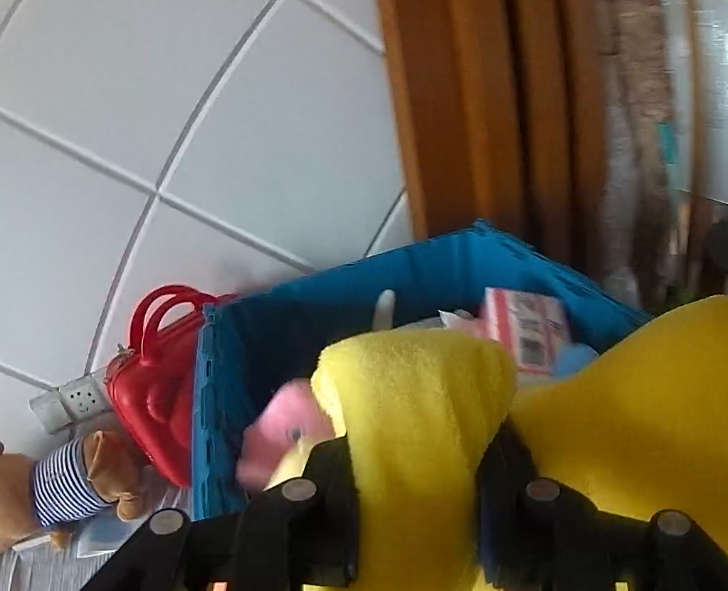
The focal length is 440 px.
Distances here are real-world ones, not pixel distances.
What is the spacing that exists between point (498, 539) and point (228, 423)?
1.110 ft

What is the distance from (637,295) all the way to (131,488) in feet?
4.340

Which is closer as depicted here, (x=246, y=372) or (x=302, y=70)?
(x=246, y=372)

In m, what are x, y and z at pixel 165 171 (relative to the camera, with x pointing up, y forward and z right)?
(0.206, 0.664, -0.339)

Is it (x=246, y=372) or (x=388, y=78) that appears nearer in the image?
(x=246, y=372)

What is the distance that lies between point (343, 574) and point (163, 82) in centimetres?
74.7

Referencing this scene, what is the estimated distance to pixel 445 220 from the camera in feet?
2.613

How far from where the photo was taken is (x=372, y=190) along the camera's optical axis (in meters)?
0.832

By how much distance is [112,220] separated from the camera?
25.64 inches

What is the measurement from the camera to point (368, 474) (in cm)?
8.5

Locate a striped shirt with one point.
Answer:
(40, 491)

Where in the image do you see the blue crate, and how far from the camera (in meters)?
[346, 284], 0.596 meters

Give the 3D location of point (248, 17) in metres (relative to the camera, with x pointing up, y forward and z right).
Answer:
(0.468, 0.618, -0.210)

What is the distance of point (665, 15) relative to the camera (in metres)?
0.746

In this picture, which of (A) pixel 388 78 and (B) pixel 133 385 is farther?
(A) pixel 388 78

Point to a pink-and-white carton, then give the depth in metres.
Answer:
(524,327), 0.397 metres

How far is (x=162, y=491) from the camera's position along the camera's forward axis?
656mm

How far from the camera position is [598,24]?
0.760 meters

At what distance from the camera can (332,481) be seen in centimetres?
8.5

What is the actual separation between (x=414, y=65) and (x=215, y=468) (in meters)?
0.654

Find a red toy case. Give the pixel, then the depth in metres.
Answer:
(154, 384), 0.574 metres

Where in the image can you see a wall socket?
(69, 402)
